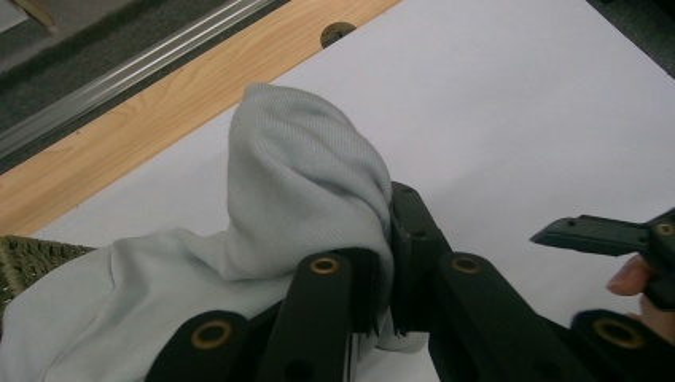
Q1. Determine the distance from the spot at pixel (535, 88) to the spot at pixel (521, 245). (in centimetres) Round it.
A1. 18cm.

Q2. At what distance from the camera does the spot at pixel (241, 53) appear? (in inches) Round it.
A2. 17in.

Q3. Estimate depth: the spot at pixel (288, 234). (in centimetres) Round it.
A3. 9cm.

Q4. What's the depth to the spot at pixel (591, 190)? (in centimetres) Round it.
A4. 34cm.

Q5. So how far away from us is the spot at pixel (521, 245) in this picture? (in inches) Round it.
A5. 13in.

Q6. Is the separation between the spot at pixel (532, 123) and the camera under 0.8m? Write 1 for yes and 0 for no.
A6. 1

